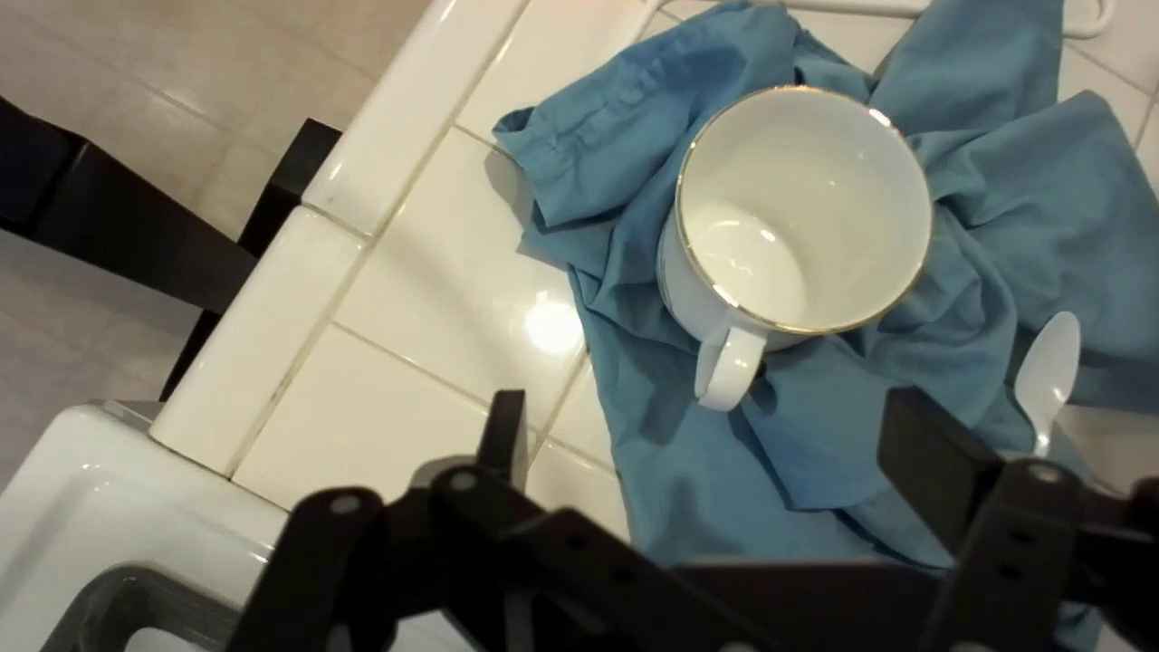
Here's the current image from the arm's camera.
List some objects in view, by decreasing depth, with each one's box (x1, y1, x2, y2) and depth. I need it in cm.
- blue cloth: [494, 0, 1159, 568]; 32.2 cm
- white plastic spoon: [1014, 312, 1081, 457]; 30.8 cm
- white mug: [657, 86, 933, 410]; 30.5 cm

